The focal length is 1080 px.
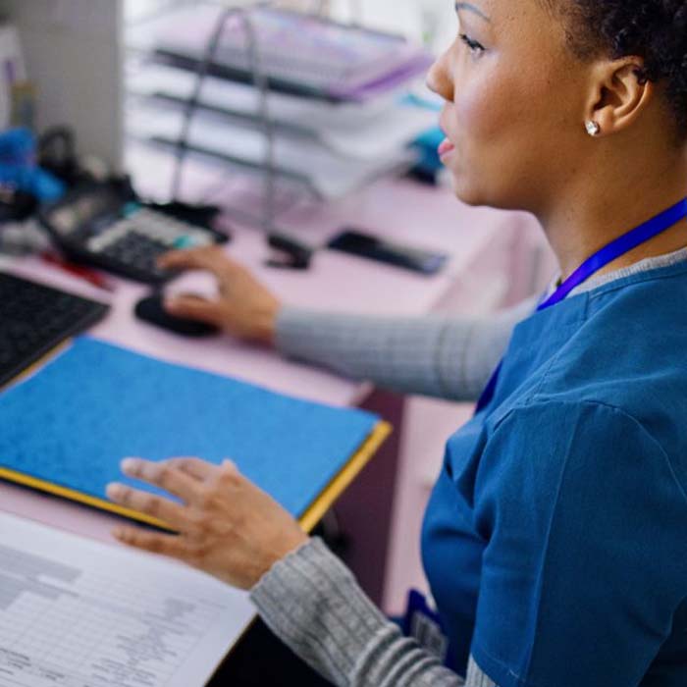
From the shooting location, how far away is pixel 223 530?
94 centimetres

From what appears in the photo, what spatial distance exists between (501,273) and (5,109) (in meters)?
0.97

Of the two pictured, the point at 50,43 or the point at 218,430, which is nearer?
the point at 218,430

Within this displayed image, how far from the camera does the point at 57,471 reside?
1.03 meters

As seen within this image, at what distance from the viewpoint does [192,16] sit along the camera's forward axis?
6.00ft

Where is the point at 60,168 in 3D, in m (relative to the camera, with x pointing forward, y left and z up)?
(1.68, 0.44, 0.27)

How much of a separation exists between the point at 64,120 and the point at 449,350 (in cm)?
81

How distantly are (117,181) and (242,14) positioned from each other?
0.32 m

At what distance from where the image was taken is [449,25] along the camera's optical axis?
101 inches

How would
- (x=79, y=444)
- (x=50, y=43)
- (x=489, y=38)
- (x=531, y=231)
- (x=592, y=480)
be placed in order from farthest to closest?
(x=531, y=231)
(x=50, y=43)
(x=79, y=444)
(x=489, y=38)
(x=592, y=480)

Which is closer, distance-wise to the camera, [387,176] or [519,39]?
[519,39]

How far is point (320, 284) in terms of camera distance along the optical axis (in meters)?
1.56

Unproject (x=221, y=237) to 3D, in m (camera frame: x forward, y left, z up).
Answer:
(1.62, 0.18, 0.16)

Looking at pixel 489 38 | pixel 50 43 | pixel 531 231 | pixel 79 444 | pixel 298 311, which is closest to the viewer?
pixel 489 38

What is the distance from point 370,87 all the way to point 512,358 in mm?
883

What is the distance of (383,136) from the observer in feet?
5.83

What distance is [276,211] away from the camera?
5.84 ft

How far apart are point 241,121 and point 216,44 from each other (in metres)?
0.12

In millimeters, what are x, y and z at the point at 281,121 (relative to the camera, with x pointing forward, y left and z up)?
(1711, 98, 351)

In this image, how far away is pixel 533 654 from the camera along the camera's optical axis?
0.78 meters

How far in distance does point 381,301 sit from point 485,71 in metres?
0.67

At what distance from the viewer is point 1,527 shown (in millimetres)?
970

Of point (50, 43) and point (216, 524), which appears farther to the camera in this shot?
point (50, 43)
